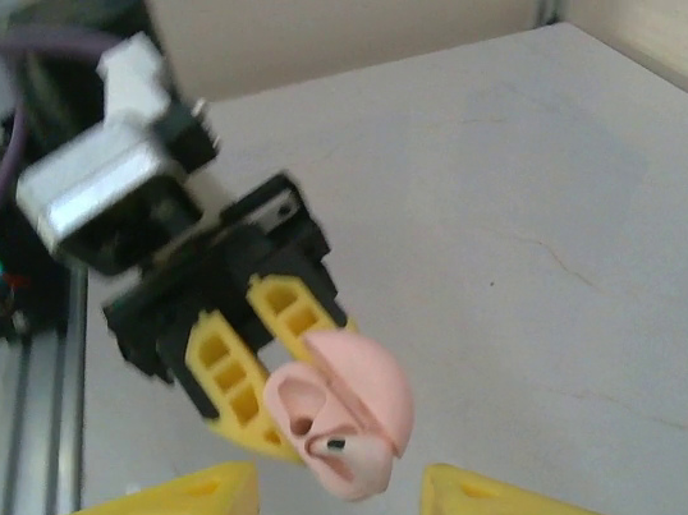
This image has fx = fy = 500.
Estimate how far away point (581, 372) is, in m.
0.36
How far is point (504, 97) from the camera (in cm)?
61.6
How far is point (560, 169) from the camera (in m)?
0.52
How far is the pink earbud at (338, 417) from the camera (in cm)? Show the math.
Actual size ≈ 3.9 cm
Opposite edges: (296, 449), (401, 370)
Apparent size = √((401 - 296)² + (449 - 370)²) = 131 px
Distance = focal length · actual size / apparent size = 500 · 3.9 / 131 = 14.9 cm
